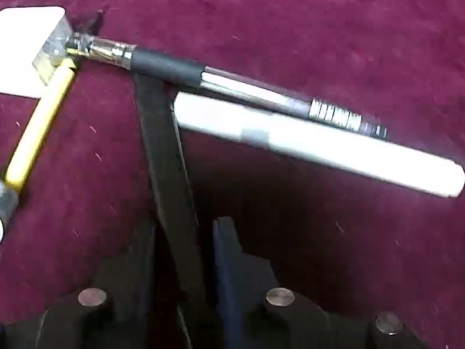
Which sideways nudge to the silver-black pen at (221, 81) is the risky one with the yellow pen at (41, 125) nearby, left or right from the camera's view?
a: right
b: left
b
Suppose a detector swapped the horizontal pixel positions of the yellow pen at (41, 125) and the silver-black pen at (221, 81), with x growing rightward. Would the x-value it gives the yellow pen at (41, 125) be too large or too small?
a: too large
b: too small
a
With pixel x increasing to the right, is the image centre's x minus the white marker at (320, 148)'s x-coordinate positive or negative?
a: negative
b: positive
a
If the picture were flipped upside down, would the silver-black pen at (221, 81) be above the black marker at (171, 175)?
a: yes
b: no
b
